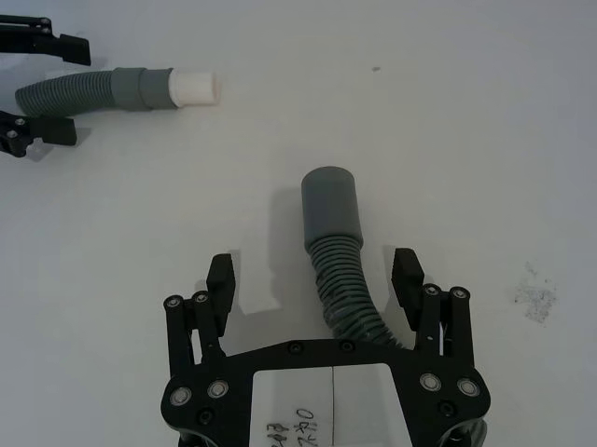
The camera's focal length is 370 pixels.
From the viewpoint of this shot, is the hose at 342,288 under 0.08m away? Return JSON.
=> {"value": false}
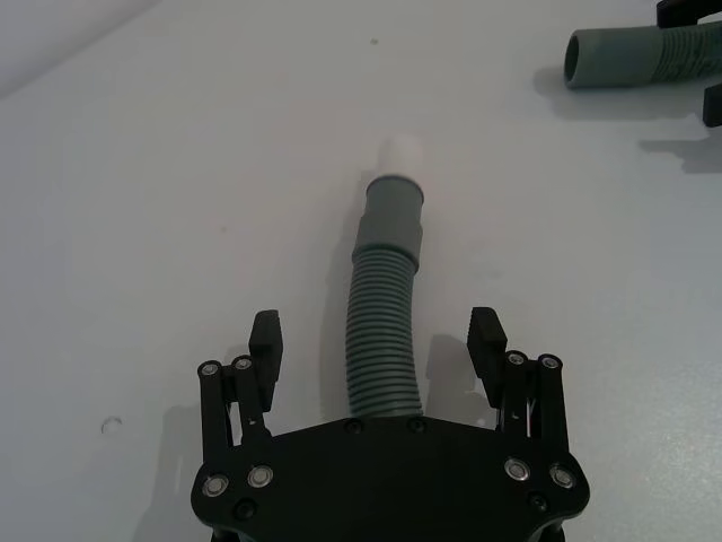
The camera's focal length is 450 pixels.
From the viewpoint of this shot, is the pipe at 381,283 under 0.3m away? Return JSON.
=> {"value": true}
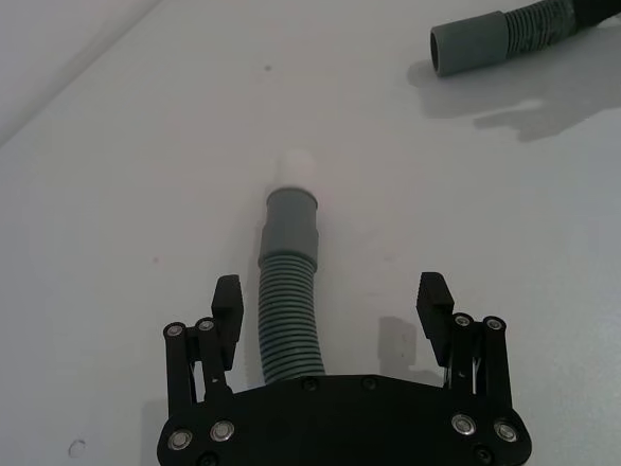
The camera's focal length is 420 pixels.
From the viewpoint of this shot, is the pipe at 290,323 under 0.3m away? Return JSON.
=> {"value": true}
